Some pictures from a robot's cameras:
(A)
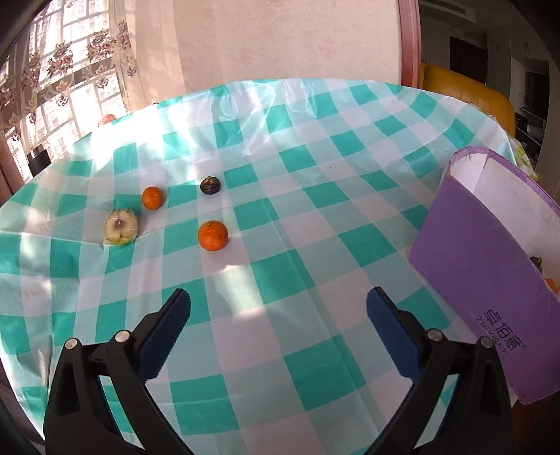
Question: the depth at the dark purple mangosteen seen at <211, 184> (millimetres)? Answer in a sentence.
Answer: Along the camera's viewing axis, the dark purple mangosteen seen at <211, 184> is 342 mm out.

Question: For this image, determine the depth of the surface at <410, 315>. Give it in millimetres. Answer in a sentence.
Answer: The image puts the surface at <410, 315> at a depth of 75 mm.

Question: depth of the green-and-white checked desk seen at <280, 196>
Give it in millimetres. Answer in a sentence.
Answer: From the viewpoint of this photo, the green-and-white checked desk seen at <280, 196> is 330 mm away.

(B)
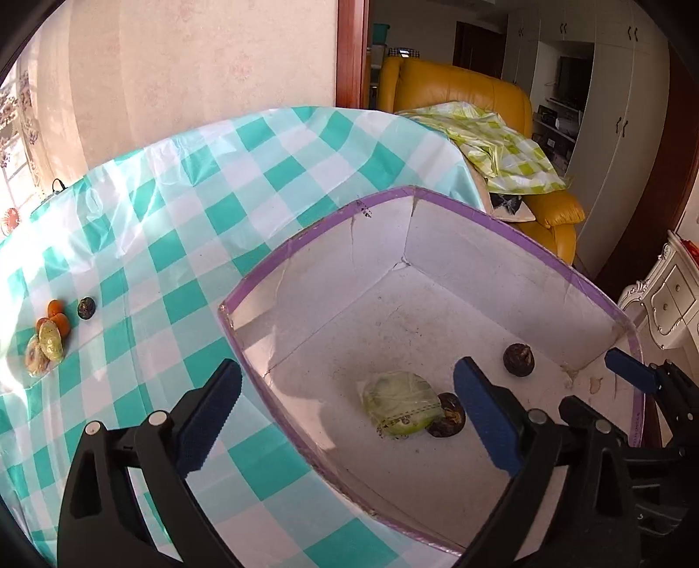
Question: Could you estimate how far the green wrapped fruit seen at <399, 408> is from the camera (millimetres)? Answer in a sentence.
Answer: Looking through the camera, the green wrapped fruit seen at <399, 408> is about 190 mm away.

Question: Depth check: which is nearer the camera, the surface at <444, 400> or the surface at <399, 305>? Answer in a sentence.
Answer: Depth-wise, of the surface at <444, 400> and the surface at <399, 305>, the nearer is the surface at <444, 400>.

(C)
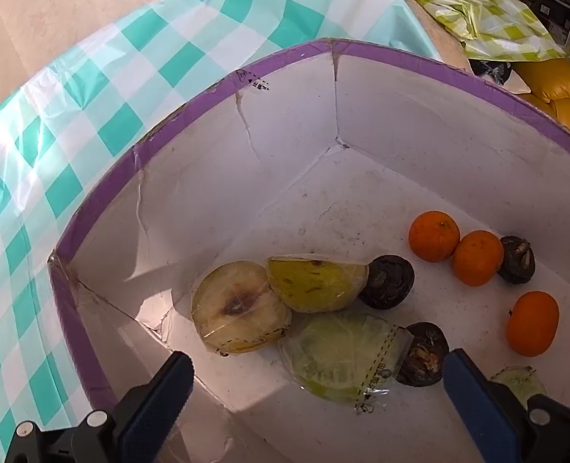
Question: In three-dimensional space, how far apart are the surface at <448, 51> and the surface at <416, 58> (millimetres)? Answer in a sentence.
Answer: The surface at <448, 51> and the surface at <416, 58> sit about 600 mm from each other.

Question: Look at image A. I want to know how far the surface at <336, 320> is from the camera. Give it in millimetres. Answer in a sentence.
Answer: The surface at <336, 320> lies at roughly 185 mm from the camera.

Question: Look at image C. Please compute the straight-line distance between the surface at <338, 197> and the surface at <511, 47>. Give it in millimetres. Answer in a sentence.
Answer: The distance of the surface at <338, 197> from the surface at <511, 47> is about 869 mm.

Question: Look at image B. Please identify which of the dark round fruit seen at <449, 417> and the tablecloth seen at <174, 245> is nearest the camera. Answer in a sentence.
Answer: From the camera's viewpoint, the closer of the dark round fruit seen at <449, 417> and the tablecloth seen at <174, 245> is the dark round fruit.

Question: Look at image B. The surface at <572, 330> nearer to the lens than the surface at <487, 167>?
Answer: yes

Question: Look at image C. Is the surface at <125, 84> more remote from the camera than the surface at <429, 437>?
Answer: yes

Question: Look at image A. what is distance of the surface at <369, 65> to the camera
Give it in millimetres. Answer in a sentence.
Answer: The camera depth at the surface at <369, 65> is 530 mm.

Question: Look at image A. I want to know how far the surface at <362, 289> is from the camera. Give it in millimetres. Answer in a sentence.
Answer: The camera is separated from the surface at <362, 289> by 205 mm.

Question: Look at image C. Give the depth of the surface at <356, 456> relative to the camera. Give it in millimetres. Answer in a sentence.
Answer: The camera's distance to the surface at <356, 456> comes out to 144 mm.

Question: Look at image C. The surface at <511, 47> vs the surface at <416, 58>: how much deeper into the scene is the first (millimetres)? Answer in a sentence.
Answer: The surface at <511, 47> is farther from the camera than the surface at <416, 58> by 416 mm.

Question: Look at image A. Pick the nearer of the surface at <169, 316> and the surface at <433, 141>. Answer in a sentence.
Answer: Comparing how far the surface at <169, 316> and the surface at <433, 141> are from the camera, the nearer is the surface at <169, 316>.

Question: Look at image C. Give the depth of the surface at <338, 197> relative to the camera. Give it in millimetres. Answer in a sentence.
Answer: From the lens, the surface at <338, 197> is about 250 mm away.

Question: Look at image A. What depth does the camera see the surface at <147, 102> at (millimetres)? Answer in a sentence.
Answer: The camera depth at the surface at <147, 102> is 804 mm.

